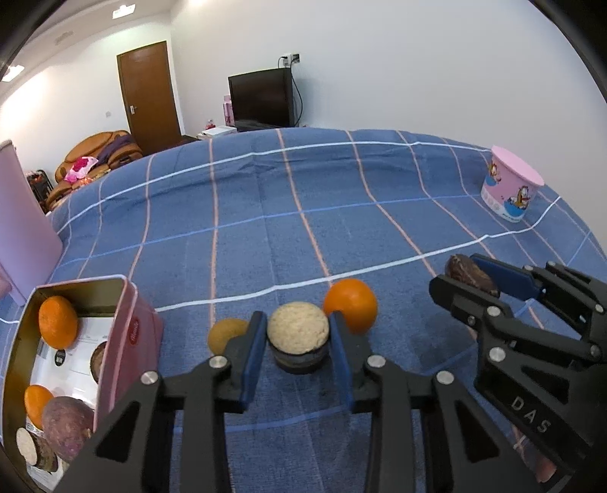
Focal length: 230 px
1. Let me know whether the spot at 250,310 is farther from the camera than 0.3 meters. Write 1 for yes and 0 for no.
0
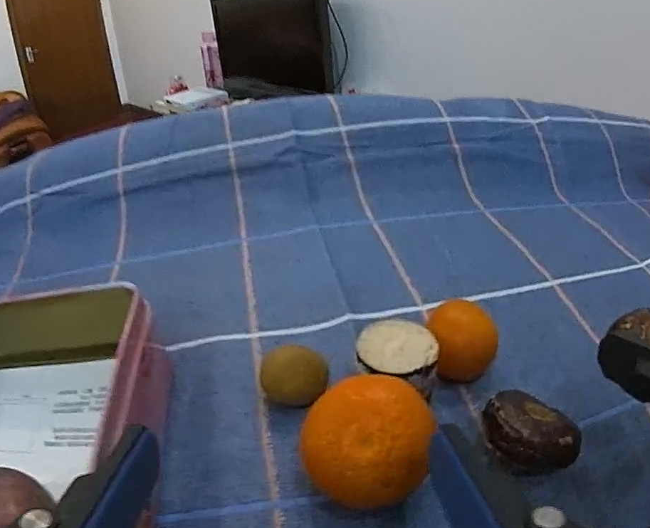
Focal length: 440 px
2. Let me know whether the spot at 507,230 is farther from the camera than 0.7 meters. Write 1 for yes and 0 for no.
0
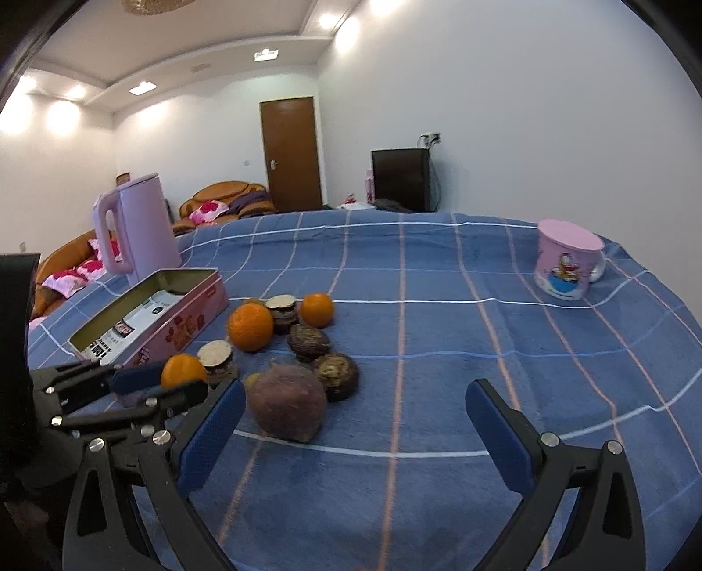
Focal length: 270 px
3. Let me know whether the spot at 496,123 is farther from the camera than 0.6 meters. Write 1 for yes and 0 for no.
1
